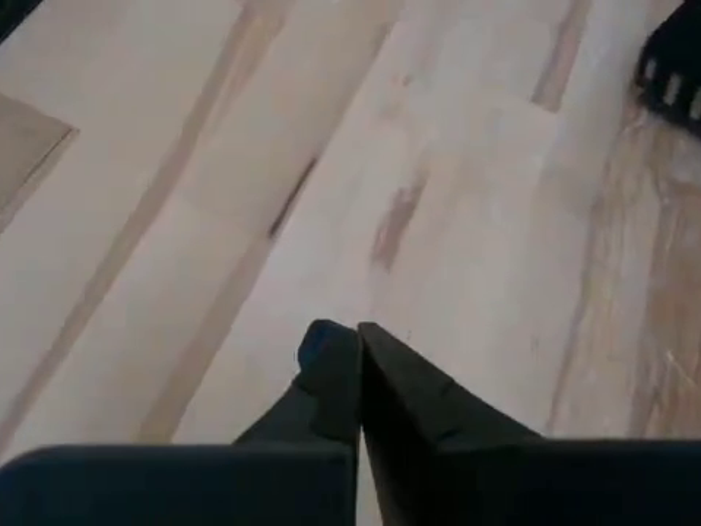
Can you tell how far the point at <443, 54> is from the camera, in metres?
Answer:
0.232m
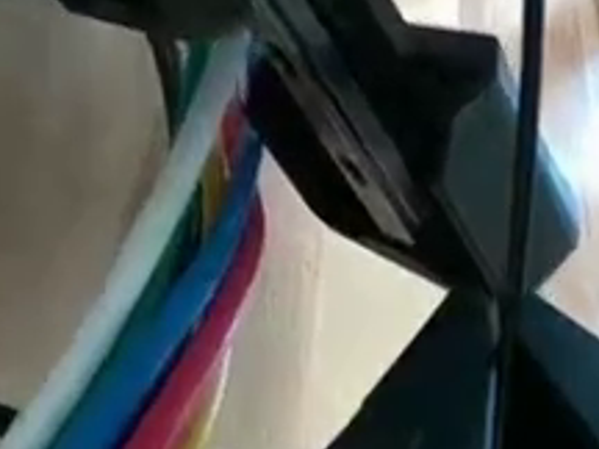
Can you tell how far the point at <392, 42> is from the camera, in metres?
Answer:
0.112m
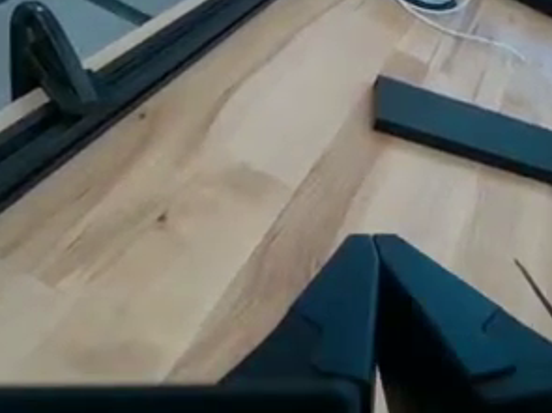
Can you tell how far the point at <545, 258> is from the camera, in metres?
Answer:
0.321m
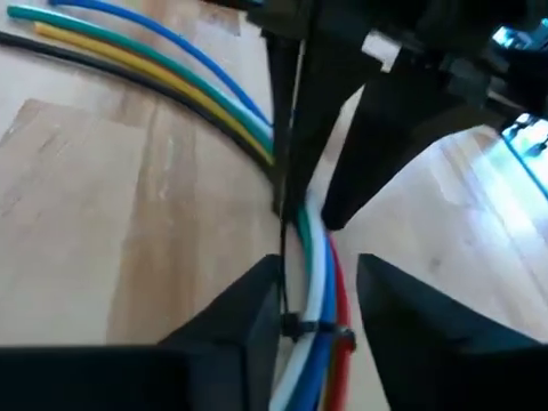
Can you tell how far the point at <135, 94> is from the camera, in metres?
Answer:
0.170m
